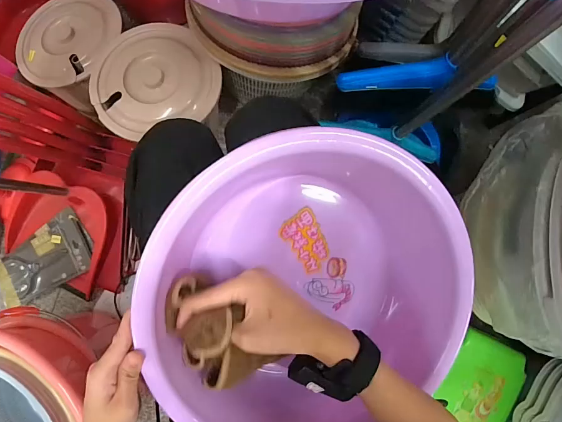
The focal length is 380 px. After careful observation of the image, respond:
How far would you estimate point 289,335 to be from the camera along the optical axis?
12.22 inches

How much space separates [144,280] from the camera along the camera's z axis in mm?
286

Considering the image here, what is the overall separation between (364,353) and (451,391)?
435mm

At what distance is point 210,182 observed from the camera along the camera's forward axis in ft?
0.939

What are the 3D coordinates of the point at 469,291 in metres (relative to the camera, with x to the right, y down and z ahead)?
(0.190, 0.067, 0.338)

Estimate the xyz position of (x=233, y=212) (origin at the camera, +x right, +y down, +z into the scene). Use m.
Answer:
(-0.050, 0.001, 0.401)

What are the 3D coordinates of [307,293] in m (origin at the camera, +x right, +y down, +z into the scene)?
(0.032, 0.092, 0.430)

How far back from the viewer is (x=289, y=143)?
0.970 ft

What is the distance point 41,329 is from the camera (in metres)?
0.478

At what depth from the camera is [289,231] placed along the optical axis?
0.418 meters

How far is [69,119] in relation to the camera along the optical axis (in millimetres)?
613

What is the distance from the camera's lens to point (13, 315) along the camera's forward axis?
47.6cm

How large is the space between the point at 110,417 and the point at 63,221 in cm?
60.7

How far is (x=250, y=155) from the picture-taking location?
290 millimetres
